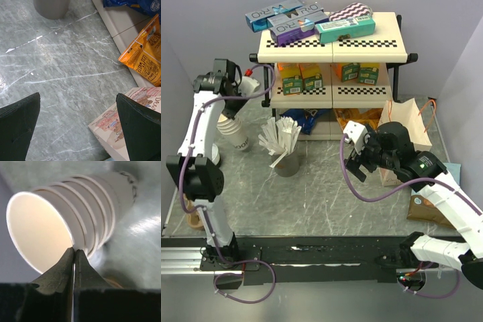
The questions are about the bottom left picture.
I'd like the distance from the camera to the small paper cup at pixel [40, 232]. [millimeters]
Depth: 197 millimeters.

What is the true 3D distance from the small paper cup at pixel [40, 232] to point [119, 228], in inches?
Best guess: 8.3 inches.

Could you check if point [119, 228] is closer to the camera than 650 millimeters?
yes

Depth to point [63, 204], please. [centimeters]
14.5 centimeters, roughly.

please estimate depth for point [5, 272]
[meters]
Point [5, 272] sits about 0.389 meters away.

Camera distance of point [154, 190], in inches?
I'd say 12.1 inches.

